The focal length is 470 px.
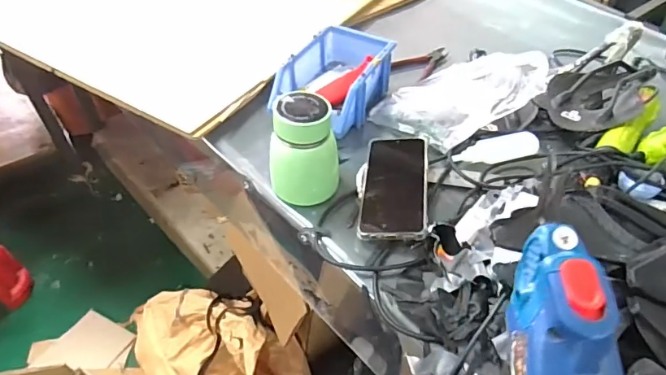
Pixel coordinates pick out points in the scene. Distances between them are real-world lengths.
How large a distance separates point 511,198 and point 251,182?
1.057 feet

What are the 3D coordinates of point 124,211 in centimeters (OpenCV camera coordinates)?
(-76.5, 9.1, 176.4)

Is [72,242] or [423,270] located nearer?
[423,270]

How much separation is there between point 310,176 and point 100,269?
1.31 meters

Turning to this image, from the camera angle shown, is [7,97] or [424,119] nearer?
[424,119]

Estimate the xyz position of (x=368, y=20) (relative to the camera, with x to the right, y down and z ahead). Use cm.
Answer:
(7.2, -33.1, 93.9)

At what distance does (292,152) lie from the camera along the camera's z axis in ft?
1.76

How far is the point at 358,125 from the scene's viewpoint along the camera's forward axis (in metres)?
0.67

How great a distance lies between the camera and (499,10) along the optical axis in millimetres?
974

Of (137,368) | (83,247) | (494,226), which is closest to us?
(494,226)

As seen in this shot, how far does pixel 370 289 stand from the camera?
49.4cm

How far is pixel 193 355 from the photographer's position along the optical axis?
3.550 feet

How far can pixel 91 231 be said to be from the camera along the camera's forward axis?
5.583 ft

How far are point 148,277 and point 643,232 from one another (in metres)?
1.47

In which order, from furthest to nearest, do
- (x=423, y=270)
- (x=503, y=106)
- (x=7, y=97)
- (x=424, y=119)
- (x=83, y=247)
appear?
(x=7, y=97)
(x=83, y=247)
(x=424, y=119)
(x=503, y=106)
(x=423, y=270)

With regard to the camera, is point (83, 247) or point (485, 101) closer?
point (485, 101)

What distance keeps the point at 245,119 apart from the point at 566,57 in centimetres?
55.4

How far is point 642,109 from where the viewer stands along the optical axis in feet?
2.02

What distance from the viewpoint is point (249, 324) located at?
0.95m

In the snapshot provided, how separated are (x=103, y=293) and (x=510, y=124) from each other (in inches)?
54.11

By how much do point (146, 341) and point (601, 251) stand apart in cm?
111.1

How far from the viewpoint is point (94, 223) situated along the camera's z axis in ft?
5.65

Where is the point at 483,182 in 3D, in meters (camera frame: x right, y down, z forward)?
(0.191, -0.006, 0.586)
